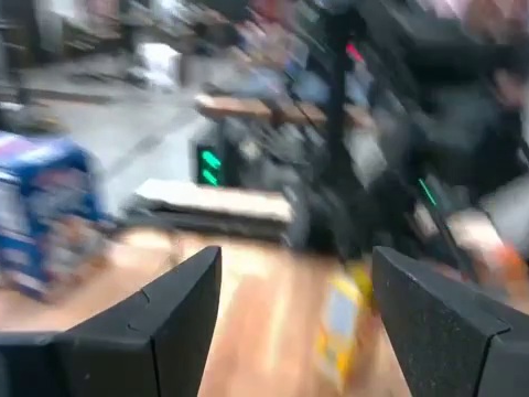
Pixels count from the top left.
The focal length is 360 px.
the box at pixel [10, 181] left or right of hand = Left
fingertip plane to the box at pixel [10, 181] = 0.143 meters
